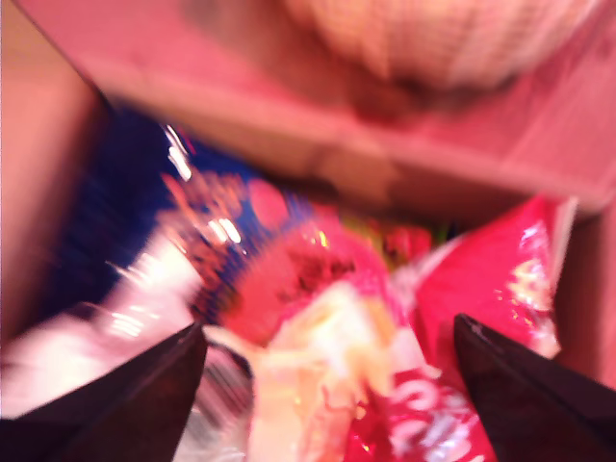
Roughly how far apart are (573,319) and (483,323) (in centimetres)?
5.3

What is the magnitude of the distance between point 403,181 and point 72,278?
0.402 feet

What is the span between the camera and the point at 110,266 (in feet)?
0.506

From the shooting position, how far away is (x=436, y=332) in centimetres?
12.5

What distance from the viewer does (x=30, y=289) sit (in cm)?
15.1

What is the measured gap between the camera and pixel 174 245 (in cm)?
15.6

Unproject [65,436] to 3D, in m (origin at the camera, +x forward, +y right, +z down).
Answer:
(0.072, -0.041, 0.033)

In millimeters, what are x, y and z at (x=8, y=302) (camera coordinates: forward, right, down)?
(147, -103, 22)

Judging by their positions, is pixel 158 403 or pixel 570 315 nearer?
pixel 158 403

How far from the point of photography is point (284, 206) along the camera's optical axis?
0.163 m

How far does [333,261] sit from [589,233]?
0.297 feet

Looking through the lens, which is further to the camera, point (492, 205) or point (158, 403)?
point (492, 205)

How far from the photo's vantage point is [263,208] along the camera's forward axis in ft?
0.533

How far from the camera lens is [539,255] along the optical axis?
126 millimetres

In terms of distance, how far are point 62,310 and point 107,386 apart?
7.4 centimetres

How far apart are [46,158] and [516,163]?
6.35 inches

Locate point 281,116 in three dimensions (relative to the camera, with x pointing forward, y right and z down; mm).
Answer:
(147, -11, -40)

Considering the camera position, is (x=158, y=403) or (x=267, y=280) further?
(x=267, y=280)

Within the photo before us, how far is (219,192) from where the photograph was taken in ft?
0.533

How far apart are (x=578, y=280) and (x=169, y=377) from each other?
0.139m

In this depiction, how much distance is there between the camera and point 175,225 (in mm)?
158
